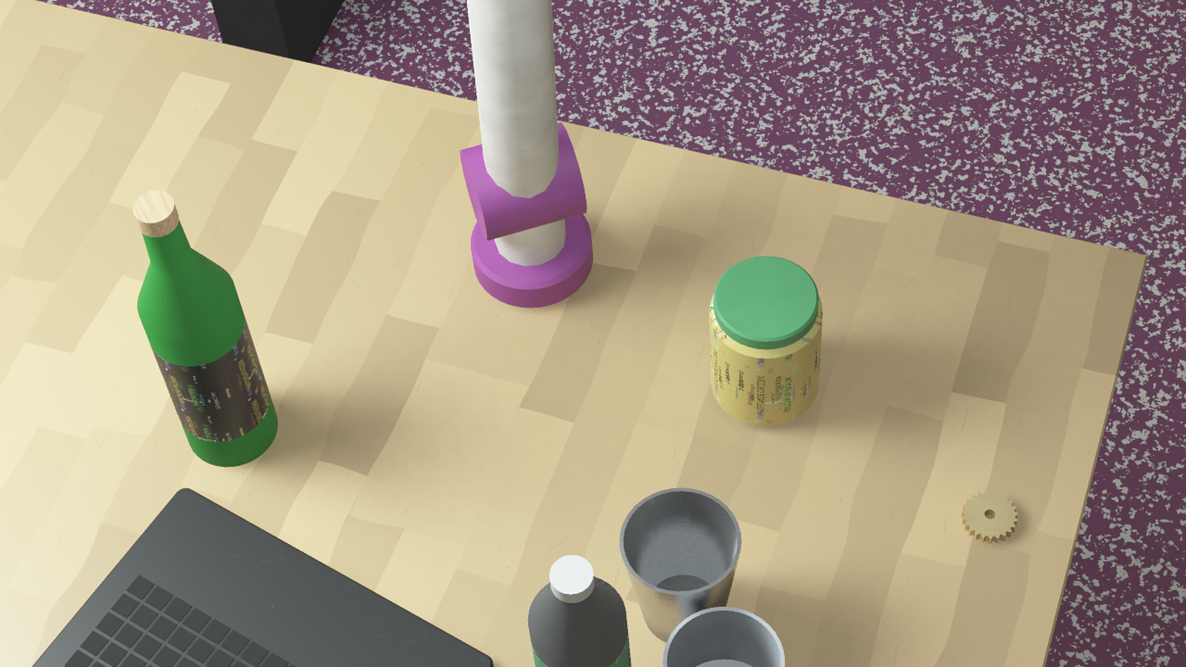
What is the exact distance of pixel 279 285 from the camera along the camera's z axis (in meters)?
1.92

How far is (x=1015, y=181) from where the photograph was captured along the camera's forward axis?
109.56 inches

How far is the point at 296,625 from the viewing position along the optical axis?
5.642ft

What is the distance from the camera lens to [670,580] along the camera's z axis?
1733 millimetres

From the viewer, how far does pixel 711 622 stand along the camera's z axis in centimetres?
163.9

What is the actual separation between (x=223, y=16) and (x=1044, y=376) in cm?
140.8

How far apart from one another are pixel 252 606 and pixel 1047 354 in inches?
26.85

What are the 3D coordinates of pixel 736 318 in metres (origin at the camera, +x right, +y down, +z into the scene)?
(0.112, -0.012, 1.723)

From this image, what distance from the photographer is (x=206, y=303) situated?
5.443 feet

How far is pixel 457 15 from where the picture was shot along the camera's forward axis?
2996mm

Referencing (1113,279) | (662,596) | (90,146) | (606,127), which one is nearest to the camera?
(662,596)

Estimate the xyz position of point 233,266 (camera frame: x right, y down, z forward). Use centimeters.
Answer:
(-31.5, -5.9, 193.7)

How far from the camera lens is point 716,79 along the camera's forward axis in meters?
2.91

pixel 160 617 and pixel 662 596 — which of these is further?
pixel 160 617

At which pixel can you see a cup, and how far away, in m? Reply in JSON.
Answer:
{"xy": [679, 555], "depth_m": 1.716}

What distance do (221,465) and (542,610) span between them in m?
0.40

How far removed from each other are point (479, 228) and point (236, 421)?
0.28m

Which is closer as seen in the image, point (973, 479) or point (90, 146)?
point (973, 479)

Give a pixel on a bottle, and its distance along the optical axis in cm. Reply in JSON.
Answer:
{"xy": [578, 620], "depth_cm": 152.1}
